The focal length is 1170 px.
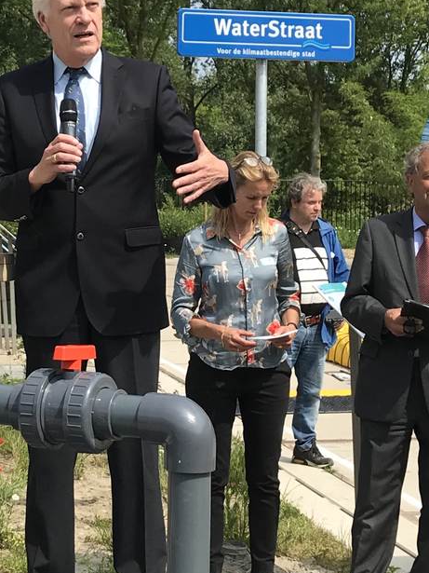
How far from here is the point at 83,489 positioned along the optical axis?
22.3 ft

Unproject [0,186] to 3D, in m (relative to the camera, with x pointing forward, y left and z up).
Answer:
(3.48, 0.64, 0.30)

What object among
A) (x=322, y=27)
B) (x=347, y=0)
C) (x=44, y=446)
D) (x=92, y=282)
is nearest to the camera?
(x=44, y=446)

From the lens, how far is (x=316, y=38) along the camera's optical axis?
7.03m

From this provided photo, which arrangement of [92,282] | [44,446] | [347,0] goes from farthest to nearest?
[347,0] > [92,282] > [44,446]

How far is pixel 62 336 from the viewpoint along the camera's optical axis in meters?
3.55

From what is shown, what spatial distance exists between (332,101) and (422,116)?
5012 mm

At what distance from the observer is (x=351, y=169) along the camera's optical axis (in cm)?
3767

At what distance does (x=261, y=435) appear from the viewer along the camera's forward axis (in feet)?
15.8

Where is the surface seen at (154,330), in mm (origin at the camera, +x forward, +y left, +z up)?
(3642, 187, -137)

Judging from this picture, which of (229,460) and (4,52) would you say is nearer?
(229,460)

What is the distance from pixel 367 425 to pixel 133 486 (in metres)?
1.38

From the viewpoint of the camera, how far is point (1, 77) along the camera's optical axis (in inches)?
150

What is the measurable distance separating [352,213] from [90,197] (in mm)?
32172

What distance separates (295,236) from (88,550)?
279cm

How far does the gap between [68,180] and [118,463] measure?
88 cm

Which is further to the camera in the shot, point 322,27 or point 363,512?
point 322,27

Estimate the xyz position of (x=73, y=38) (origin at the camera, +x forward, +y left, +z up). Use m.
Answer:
(3.50, 0.42, 0.74)

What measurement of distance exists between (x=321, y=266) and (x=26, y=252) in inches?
165

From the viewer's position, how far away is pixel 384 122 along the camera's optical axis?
35970 mm

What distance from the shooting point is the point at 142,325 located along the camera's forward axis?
11.8ft

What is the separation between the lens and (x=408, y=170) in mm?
4661

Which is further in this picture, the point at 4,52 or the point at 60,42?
the point at 4,52
